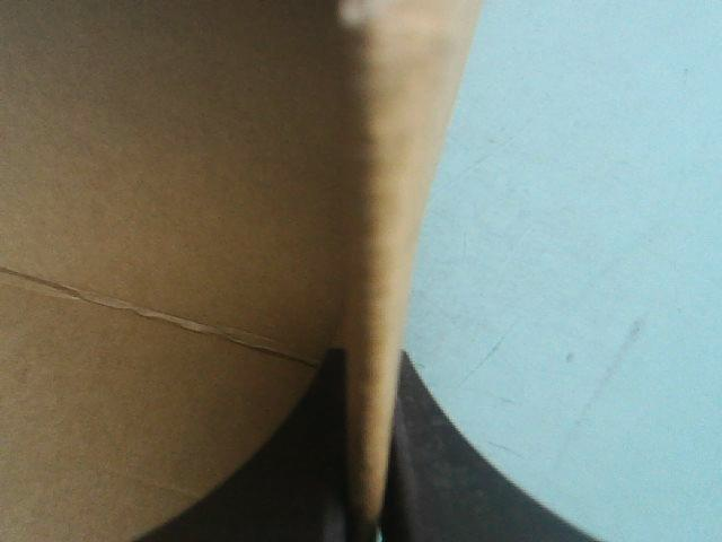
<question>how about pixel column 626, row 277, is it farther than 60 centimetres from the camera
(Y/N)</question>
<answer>N</answer>
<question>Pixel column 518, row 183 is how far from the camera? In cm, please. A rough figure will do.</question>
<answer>29 centimetres</answer>
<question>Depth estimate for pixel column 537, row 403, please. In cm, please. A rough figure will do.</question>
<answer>27 centimetres</answer>
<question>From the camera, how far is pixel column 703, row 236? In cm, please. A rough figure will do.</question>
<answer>29 centimetres</answer>
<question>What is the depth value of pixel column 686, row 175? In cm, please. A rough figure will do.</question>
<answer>30 centimetres</answer>
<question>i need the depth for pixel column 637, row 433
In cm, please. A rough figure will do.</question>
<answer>28 centimetres</answer>
